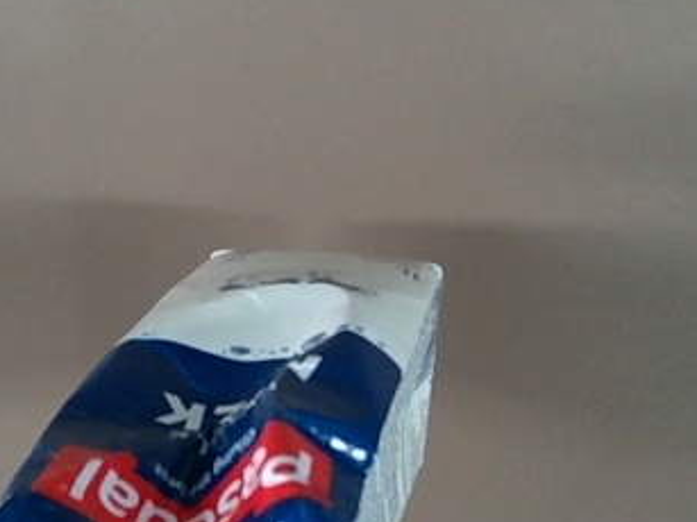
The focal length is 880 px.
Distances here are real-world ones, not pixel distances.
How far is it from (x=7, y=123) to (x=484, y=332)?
24.2 centimetres

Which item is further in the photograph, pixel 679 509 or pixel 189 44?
pixel 679 509

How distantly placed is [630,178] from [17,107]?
0.27m

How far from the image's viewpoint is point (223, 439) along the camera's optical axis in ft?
0.51

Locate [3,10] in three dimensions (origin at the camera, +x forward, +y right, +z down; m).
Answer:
(0.377, -0.150, -0.109)

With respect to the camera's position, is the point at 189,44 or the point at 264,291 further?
the point at 189,44

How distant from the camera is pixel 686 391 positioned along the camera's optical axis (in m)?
0.43

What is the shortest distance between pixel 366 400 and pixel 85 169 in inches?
10.95

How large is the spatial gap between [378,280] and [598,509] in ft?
0.88

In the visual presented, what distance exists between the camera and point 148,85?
388 millimetres

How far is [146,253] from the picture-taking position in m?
0.41

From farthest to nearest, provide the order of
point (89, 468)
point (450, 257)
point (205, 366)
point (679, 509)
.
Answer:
1. point (679, 509)
2. point (450, 257)
3. point (205, 366)
4. point (89, 468)

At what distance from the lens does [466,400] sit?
17.20 inches

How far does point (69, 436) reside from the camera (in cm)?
14.5

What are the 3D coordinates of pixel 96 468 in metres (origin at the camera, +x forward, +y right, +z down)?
(0.134, -0.040, 0.033)

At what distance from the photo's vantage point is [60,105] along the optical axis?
15.40 inches

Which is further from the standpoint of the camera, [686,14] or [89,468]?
[686,14]

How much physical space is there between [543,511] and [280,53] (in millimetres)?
265

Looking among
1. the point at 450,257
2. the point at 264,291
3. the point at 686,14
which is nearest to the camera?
the point at 264,291

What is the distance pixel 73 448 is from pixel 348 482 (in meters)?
0.05

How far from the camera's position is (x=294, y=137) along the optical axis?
395 mm

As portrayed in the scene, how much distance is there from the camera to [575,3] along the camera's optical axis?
1.230 feet

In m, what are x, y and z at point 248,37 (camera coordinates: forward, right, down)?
(0.381, -0.043, -0.095)
